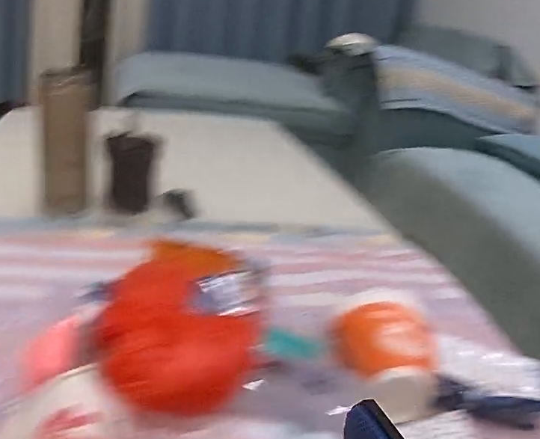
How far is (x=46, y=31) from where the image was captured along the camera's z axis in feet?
6.24

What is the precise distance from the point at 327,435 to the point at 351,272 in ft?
0.91

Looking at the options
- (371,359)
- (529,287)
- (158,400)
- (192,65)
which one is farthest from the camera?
(192,65)

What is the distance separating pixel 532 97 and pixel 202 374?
1688 millimetres

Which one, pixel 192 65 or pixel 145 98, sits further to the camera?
pixel 192 65

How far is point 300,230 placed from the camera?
62.3cm

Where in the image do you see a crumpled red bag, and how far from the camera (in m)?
(171,355), 0.227 m

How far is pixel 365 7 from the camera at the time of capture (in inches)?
92.72

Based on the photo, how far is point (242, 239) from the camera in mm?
563

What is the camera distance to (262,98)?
53.16 inches

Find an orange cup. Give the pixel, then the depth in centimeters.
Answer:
(384, 340), 35.3 centimeters

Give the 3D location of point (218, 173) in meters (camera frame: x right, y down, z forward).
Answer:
(-0.084, -0.077, 0.770)

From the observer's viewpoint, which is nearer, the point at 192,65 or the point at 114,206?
the point at 114,206

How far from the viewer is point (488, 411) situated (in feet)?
1.11

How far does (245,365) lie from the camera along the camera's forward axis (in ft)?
0.80

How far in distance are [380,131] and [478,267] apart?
520 millimetres

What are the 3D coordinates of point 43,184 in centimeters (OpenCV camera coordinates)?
(-27.6, -4.9, 52.1)

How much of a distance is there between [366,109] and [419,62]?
0.738ft

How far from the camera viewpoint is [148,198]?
594mm
